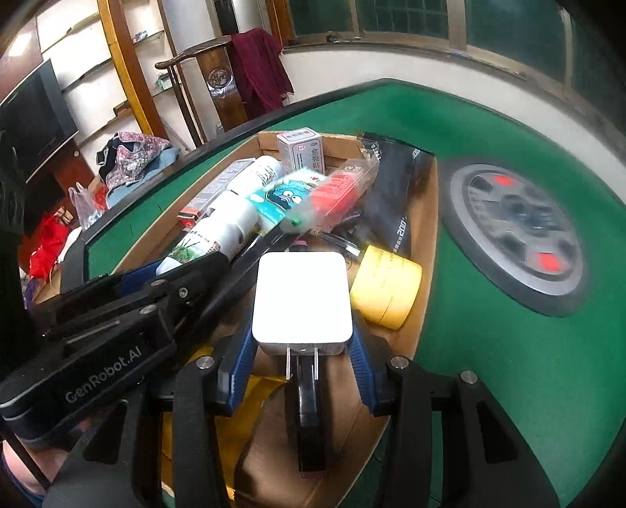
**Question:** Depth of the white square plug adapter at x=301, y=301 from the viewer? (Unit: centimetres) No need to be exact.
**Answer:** 11

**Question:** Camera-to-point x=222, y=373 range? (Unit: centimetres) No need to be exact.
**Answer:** 7

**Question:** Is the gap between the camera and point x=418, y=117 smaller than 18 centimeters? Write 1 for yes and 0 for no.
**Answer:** 0

